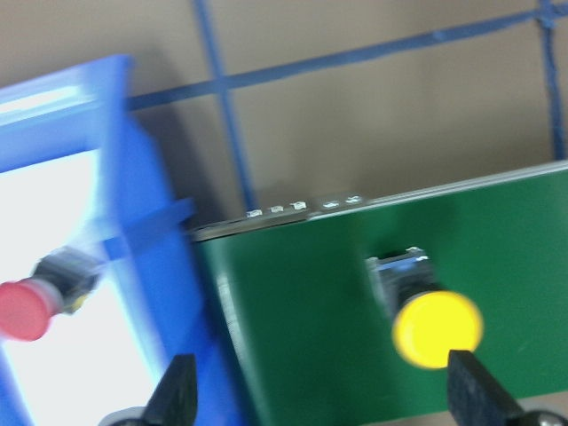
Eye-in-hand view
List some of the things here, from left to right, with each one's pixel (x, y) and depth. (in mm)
red push button: [27, 308]; 239 mm
blue plastic bin: [82, 107]; 254 mm
green board: [311, 341]; 289 mm
yellow push button: [432, 324]; 225 mm

